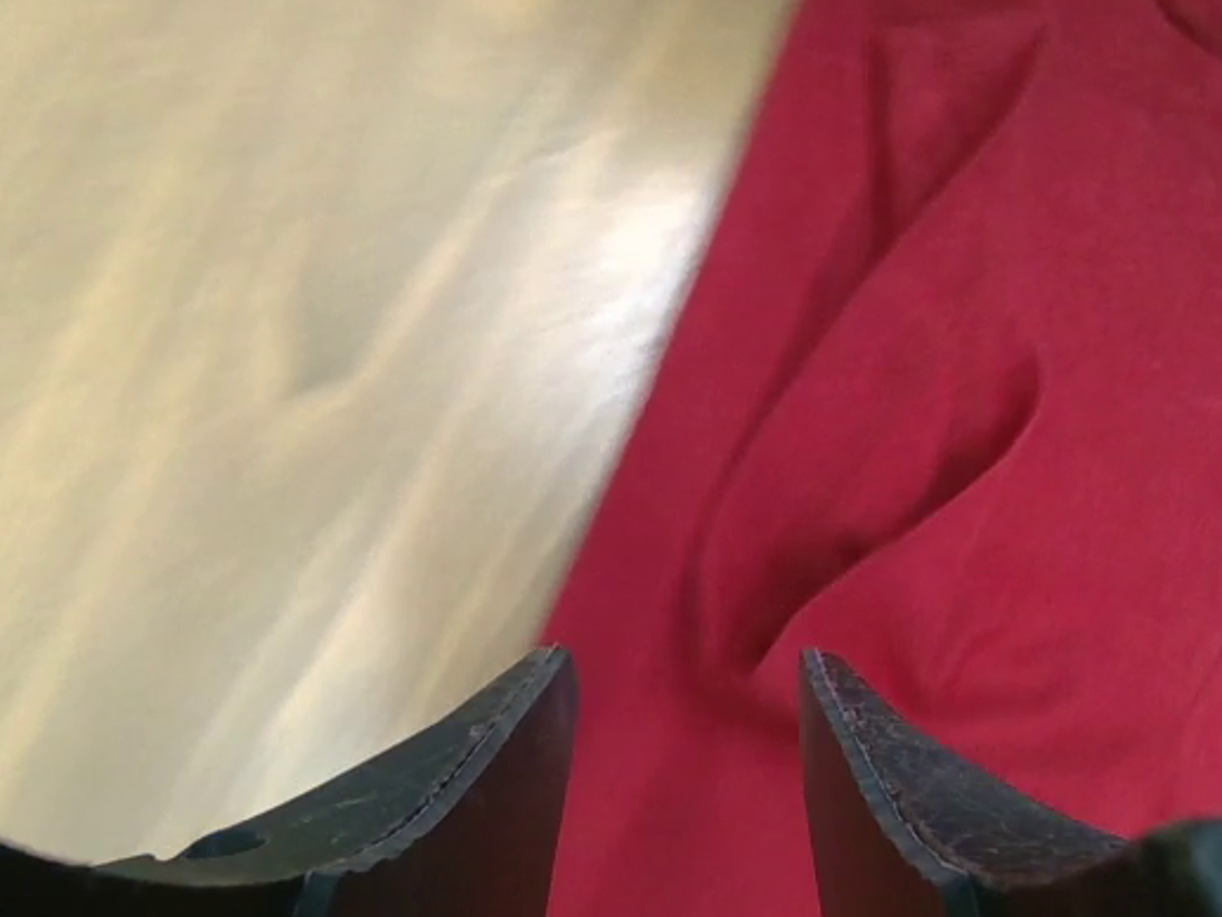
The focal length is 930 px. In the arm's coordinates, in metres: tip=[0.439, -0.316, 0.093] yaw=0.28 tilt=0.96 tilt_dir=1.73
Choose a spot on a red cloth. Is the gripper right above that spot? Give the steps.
Red cloth: at (1057, 412)
Spot straight below the gripper: (647, 657)
Offset right in the image ≈ 0.104 m
Offset up in the image ≈ 0.061 m
Image right, in the arm's axes = (cos(yaw), sin(yaw)) = (cos(0.28), sin(0.28)) = (0.961, 0.276)
Image up, in the arm's axes = (-sin(yaw), cos(yaw)) = (-0.276, 0.961)
Move = offset right × image right + offset up × image up = 0.104 × (0.961, 0.276) + 0.061 × (-0.276, 0.961) = (0.083, 0.087) m
New position = tip + move = (0.439, -0.316) + (0.083, 0.087) = (0.522, -0.229) m
Distance to move = √(0.083² + 0.087²) = 0.120 m
Lined up (within 0.02 m)? 0.120 ≥ 0.02, so no
